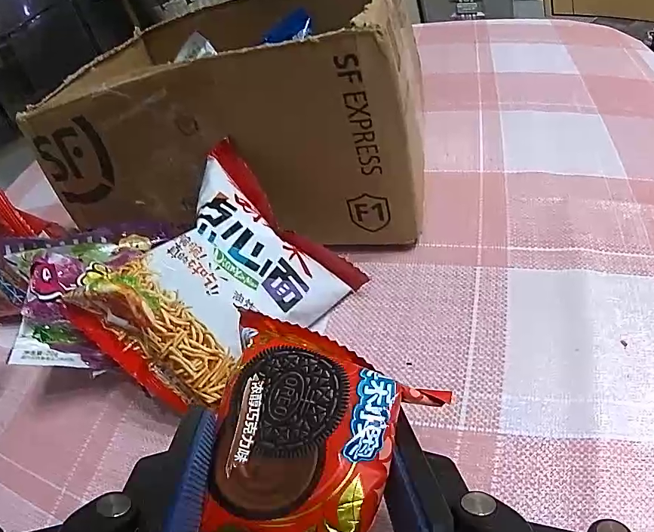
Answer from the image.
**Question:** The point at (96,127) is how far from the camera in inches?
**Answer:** 8.4 inches

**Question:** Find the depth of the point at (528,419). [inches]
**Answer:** 6.2 inches

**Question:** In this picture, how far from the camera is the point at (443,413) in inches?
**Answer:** 6.6 inches

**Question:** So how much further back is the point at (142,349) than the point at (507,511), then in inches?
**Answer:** 4.3 inches

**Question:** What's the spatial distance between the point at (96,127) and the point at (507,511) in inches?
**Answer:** 9.5 inches

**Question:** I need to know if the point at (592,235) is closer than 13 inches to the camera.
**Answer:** yep

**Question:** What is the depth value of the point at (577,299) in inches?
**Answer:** 7.5 inches

